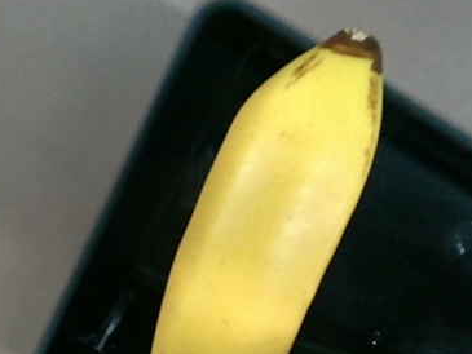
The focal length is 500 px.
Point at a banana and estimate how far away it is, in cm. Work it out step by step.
Position in the image: (260, 282)
Opposite edges: (172, 264), (307, 307)
Apparent span = sqrt((307 - 172)**2 + (307 - 264)**2) = 142 px
Real span ~ 3.6 cm
Depth = focal length * real span / apparent span = 500 * 3.6 / 142 = 12.7 cm
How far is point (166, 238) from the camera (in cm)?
30.2
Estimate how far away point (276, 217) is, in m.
0.113
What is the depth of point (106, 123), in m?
0.284
